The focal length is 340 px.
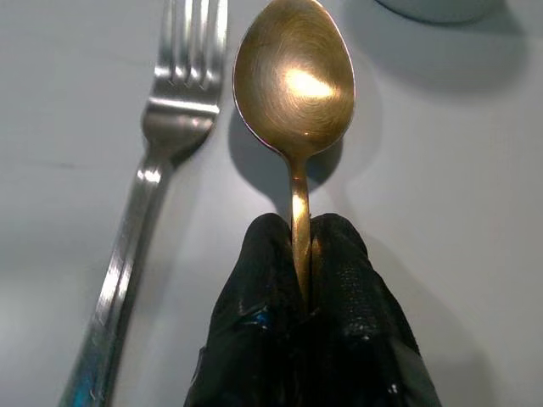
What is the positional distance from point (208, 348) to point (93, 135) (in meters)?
0.081

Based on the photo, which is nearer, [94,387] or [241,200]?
[94,387]

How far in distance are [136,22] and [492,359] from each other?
6.35 inches

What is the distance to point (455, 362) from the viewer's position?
0.310 feet

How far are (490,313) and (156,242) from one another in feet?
0.329

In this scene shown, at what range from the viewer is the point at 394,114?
122 millimetres

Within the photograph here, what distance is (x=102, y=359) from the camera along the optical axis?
3.35 inches

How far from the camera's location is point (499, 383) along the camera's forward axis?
9.3 centimetres

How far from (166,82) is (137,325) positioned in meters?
0.078

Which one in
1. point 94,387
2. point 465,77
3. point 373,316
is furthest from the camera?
point 465,77

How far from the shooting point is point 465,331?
0.322 feet

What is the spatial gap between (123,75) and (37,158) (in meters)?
0.039

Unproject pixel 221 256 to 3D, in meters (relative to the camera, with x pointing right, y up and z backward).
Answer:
(-0.014, -0.016, -0.098)

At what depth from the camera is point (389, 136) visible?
0.386 feet

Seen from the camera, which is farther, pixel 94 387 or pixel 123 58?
pixel 123 58

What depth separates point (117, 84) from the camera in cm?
11.7

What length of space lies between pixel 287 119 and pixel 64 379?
0.094 m

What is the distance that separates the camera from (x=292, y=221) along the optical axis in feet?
0.332

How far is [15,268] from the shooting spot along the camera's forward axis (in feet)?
0.312

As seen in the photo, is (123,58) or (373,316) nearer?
(373,316)

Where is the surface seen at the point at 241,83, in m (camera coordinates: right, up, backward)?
(-0.010, 0.038, -0.113)

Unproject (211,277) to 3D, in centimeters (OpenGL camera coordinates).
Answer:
(-1.7, -2.2, -9.6)

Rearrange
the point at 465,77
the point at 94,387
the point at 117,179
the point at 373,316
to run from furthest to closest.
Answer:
the point at 465,77 → the point at 117,179 → the point at 94,387 → the point at 373,316
